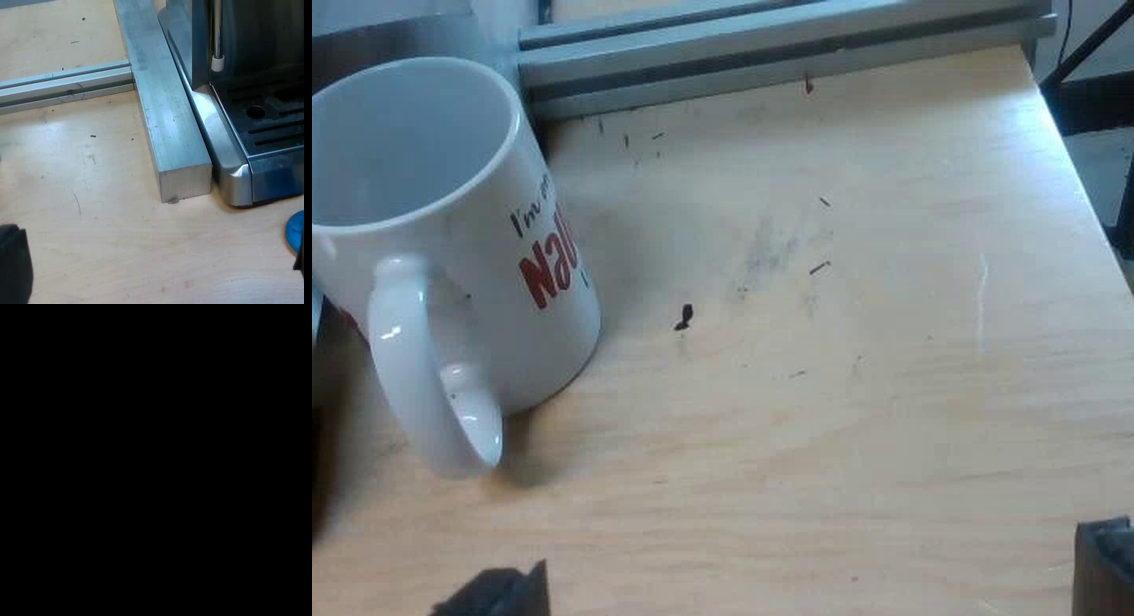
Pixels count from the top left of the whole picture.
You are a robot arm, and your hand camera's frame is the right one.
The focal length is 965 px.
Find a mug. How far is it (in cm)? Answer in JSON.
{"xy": [422, 222], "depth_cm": 27.4}
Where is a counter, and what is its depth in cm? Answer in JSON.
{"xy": [897, 396], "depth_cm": 33.4}
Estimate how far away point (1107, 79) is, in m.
1.561
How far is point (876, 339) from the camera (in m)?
0.350
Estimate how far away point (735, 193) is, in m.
0.405
